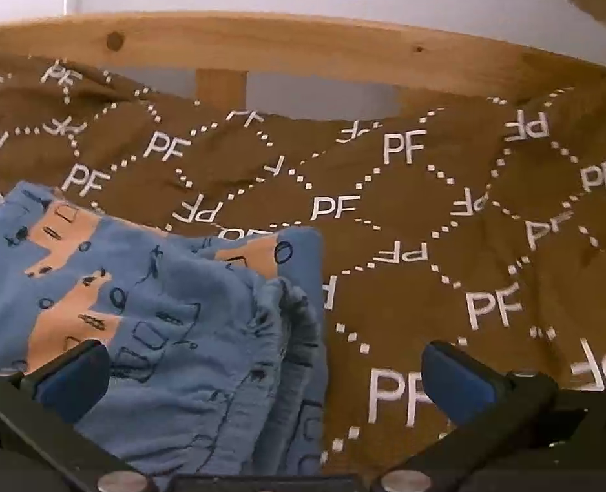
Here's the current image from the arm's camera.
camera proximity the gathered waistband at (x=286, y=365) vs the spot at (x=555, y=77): The gathered waistband at (x=286, y=365).
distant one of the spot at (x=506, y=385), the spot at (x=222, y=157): The spot at (x=222, y=157).
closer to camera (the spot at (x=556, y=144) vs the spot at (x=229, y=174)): The spot at (x=556, y=144).
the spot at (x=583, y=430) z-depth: 67 mm.
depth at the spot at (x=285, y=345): 190 mm.
